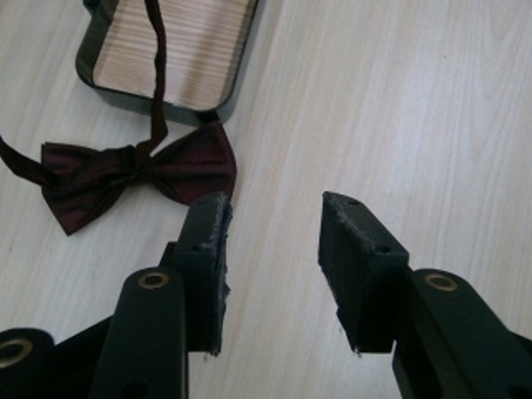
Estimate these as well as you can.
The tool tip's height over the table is twelve centimetres.
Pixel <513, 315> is zero centimetres above the table.
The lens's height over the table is twenty-three centimetres.
